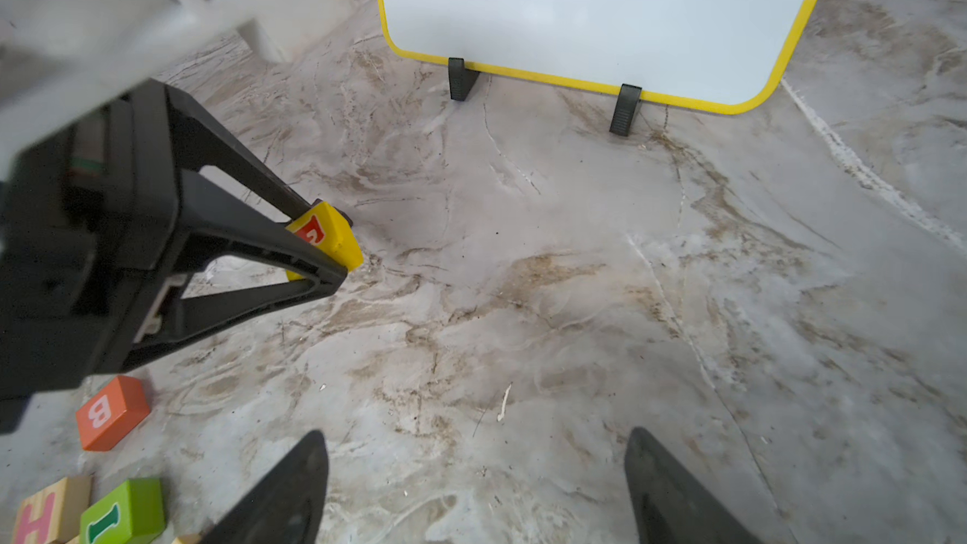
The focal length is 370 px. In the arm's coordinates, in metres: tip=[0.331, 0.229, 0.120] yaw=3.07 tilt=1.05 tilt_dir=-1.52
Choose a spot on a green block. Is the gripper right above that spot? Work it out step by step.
Green block: pixel (122, 520)
Spot straight below the gripper: (522, 470)
Error right in the picture: about -0.207 m
Error up in the picture: about -0.022 m
Picture right, in the arm's axes = (cos(yaw), sin(yaw)) = (cos(3.07), sin(3.07)) = (-0.997, 0.072)
Picture up, in the arm's axes = (-sin(yaw), cos(yaw)) = (-0.072, -0.997)
Move = error right * picture right + error up * picture up = -0.207 * (-0.997, 0.072) + (-0.022) * (-0.072, -0.997) = (0.208, 0.007) m
New position = tip + move = (0.331, 0.229) + (0.208, 0.007) = (0.539, 0.236) m
Distance to move = sqrt(0.208^2 + 0.007^2) = 0.208 m
Lined up (within 0.02 m)? 0.208 >= 0.02, so no
